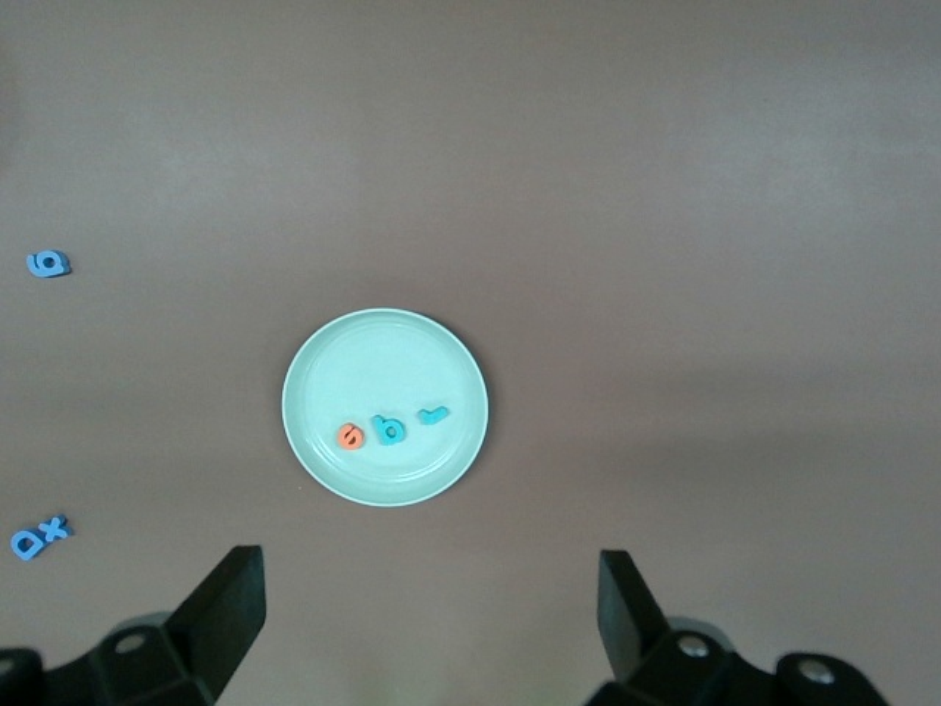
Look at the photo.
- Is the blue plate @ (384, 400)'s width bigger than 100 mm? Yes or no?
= Yes.
